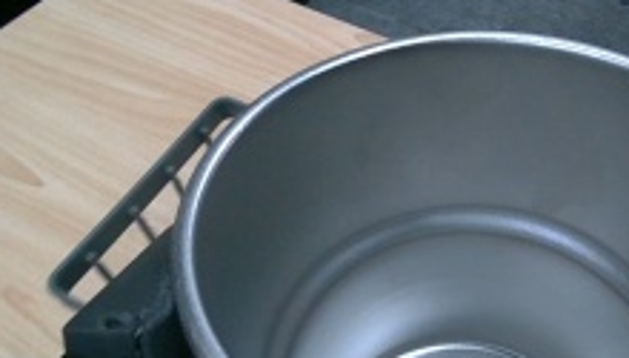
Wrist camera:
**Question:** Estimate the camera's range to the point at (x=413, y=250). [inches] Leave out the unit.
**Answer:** 4.3

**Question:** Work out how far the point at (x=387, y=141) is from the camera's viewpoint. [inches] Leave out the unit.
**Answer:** 3.8

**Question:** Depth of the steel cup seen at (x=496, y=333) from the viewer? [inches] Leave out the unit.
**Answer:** 4.6

